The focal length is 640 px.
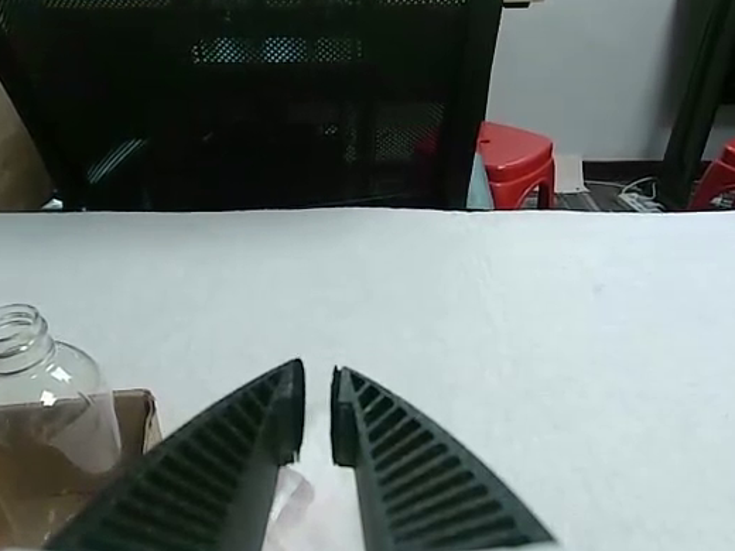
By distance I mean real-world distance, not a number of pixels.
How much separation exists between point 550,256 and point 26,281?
0.344 meters

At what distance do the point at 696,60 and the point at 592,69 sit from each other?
0.305 m

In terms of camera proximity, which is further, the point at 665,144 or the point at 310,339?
the point at 665,144

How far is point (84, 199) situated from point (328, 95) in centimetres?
31.1

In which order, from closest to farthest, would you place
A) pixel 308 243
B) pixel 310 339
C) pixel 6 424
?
pixel 6 424 < pixel 310 339 < pixel 308 243

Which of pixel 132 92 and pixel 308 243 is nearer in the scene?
pixel 308 243

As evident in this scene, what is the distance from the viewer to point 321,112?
599 mm

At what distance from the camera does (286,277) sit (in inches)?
16.14

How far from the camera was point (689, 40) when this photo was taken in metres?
2.133

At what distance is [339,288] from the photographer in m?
0.399

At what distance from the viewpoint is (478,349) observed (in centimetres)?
35.1

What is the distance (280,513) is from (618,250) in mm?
301

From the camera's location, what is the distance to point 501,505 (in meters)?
0.092

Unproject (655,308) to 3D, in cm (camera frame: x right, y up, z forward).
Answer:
(17.2, -2.0, 38.8)

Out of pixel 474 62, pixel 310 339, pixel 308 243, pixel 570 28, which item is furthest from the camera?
pixel 570 28

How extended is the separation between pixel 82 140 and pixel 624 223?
0.509 metres

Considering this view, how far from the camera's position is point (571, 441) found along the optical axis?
0.970 feet

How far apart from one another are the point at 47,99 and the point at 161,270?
30.1 centimetres

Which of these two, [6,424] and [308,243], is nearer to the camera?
[6,424]

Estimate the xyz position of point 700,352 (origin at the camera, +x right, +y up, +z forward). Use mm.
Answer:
(181, -42, 354)

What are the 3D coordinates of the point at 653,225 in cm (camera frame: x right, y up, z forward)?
(20.8, 3.6, 47.4)

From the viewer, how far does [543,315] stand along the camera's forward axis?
38.0cm

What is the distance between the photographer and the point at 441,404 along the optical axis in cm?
31.4
